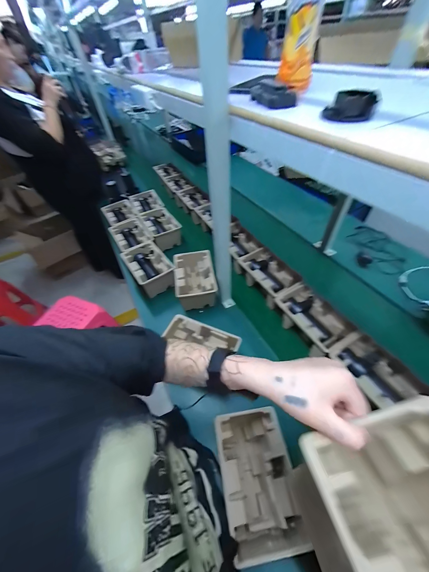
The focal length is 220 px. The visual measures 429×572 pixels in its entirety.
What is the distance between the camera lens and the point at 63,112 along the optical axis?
4.031 ft

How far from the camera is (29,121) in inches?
40.80

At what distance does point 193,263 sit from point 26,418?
30.73 inches

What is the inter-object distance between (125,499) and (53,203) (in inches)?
69.93

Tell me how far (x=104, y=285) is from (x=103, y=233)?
52.3cm

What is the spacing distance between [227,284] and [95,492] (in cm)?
68.8

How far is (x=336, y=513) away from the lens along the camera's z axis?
0.610 feet

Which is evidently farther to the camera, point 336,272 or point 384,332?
point 336,272

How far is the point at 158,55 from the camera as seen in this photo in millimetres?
844

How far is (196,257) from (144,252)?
0.768 ft

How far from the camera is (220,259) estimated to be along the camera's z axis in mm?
781

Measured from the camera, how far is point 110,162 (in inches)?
70.25

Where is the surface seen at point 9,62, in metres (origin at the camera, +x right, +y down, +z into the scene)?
(-0.989, -1.078, 1.041)

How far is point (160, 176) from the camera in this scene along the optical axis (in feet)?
4.894

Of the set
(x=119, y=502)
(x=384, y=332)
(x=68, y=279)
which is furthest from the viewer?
(x=68, y=279)

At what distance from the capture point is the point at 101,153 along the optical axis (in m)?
1.737

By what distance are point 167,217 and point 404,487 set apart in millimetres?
1109

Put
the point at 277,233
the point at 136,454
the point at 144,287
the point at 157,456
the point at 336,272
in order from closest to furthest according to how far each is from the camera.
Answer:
1. the point at 136,454
2. the point at 157,456
3. the point at 144,287
4. the point at 336,272
5. the point at 277,233

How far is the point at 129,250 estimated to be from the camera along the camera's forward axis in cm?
94.0

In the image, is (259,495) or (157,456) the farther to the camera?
(259,495)

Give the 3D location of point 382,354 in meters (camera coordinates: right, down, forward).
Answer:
(0.458, 0.188, 0.590)

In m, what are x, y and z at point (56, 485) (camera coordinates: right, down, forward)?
(-0.113, 0.142, 0.154)

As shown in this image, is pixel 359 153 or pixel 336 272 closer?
pixel 359 153
